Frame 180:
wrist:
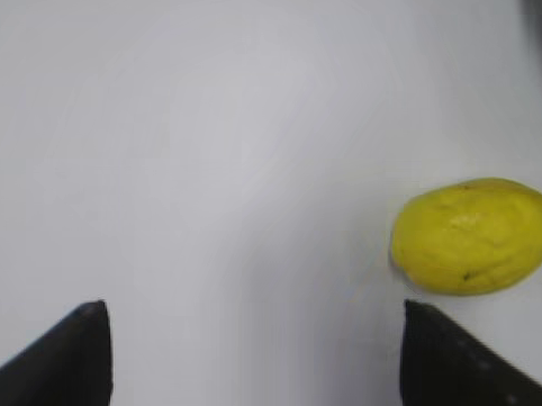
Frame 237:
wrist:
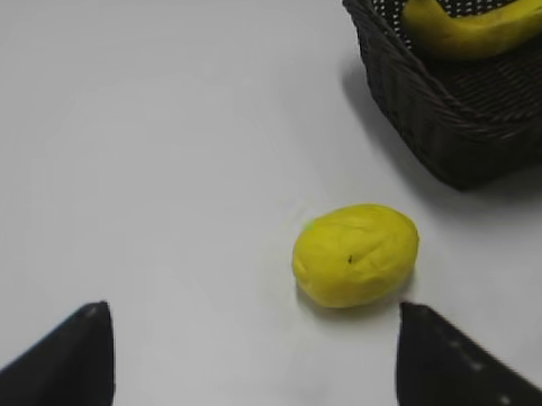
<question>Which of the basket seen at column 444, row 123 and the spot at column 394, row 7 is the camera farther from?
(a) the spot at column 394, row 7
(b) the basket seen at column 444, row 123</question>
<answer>a</answer>
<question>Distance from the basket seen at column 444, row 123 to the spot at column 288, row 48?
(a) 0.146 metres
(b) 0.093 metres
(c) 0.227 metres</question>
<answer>c</answer>
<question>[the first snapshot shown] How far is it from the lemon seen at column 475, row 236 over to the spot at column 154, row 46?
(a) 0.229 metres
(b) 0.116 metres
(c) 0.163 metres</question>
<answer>a</answer>
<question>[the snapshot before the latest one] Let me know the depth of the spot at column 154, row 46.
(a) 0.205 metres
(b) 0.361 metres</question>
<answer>b</answer>
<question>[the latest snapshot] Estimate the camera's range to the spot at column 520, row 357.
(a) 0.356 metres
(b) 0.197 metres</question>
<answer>a</answer>
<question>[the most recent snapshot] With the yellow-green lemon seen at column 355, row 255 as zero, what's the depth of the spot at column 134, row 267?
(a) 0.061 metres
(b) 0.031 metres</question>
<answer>a</answer>
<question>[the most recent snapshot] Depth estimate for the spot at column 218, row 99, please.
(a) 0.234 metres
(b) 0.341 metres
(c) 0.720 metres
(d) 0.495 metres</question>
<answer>d</answer>
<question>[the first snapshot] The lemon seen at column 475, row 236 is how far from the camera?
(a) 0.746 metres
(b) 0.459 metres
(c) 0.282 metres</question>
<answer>c</answer>
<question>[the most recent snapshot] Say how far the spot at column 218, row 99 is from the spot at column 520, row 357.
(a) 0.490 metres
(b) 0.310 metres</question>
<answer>b</answer>
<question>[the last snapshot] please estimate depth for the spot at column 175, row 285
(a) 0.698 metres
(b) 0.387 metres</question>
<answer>b</answer>
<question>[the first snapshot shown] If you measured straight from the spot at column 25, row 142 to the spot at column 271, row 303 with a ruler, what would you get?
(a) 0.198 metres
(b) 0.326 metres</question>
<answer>a</answer>
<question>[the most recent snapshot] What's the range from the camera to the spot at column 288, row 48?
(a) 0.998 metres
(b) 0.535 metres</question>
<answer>b</answer>
